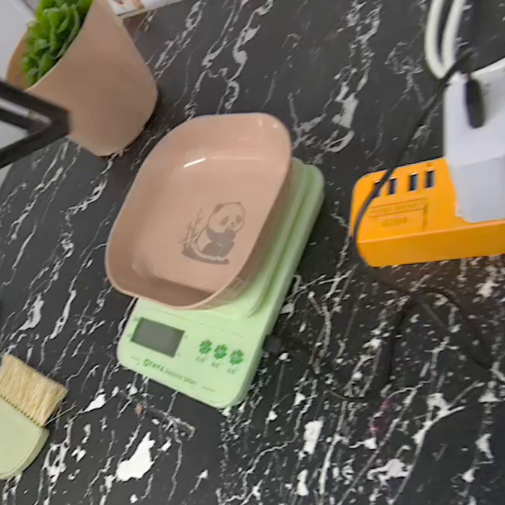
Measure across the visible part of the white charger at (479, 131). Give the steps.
Physical span ≈ 7.1 cm
Endpoints: (470, 78), (496, 219)
Span in the image = √((496 - 470)² + (219 - 78)²) = 143 px
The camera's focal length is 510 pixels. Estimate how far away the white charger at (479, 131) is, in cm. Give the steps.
Distance from the camera = focal length × physical span / span in the image = 510 × 7.1 / 143 = 25.3 cm
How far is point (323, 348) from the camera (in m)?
0.34
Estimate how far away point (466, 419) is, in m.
0.27
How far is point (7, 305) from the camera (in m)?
0.61
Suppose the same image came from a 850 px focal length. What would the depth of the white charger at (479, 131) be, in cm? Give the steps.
Distance from the camera = focal length × physical span / span in the image = 850 × 7.1 / 143 = 42.2 cm
